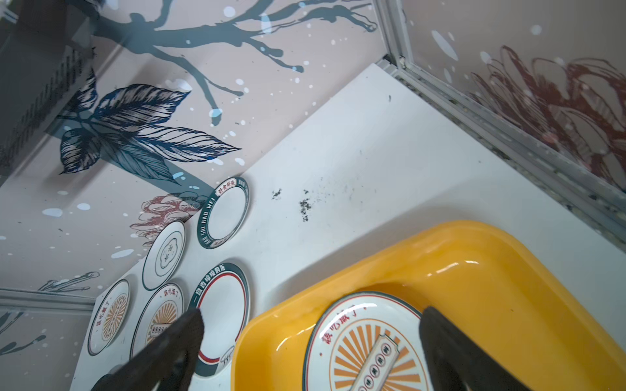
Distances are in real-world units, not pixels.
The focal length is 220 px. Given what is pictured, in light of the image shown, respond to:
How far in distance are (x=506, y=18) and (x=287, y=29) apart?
1.136 ft

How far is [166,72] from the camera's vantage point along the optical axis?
0.42 m

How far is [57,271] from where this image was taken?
25.53 inches

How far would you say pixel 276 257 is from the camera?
416 mm

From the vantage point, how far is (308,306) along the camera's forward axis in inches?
11.68

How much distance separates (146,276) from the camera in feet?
2.02

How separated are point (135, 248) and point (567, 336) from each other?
91.6cm

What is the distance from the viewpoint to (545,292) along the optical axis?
179 mm

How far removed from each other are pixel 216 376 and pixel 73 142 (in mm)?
517

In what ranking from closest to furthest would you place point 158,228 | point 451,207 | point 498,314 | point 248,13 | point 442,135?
point 498,314
point 451,207
point 442,135
point 248,13
point 158,228

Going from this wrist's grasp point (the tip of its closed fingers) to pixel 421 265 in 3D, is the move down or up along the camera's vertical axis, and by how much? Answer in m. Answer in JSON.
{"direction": "down", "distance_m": 0.034}

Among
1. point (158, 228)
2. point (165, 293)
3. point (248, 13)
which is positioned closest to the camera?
point (248, 13)

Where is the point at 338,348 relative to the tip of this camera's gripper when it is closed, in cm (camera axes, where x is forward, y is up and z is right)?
(18.8, -13.8, 3.5)

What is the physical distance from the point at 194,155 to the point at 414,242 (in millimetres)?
530

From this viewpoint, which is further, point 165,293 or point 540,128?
point 165,293

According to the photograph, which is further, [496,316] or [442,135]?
[442,135]

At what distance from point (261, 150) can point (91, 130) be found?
34.6cm

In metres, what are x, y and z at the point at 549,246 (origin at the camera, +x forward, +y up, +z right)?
(0.230, -0.054, 0.250)

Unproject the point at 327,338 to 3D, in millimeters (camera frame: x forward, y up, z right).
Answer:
(291, -181, 20)

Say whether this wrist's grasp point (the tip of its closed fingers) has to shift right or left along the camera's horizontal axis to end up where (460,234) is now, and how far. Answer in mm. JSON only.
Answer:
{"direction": "right", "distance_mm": 154}

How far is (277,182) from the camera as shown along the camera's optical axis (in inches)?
19.95

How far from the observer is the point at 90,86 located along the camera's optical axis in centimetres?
40.0

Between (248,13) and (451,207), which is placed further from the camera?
(248,13)

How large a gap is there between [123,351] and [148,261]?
0.670 feet

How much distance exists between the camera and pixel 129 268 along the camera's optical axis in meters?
0.73

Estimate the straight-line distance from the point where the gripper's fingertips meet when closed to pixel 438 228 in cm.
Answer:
18.7

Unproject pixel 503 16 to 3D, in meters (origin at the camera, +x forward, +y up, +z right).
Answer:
(0.246, 0.186, 0.215)
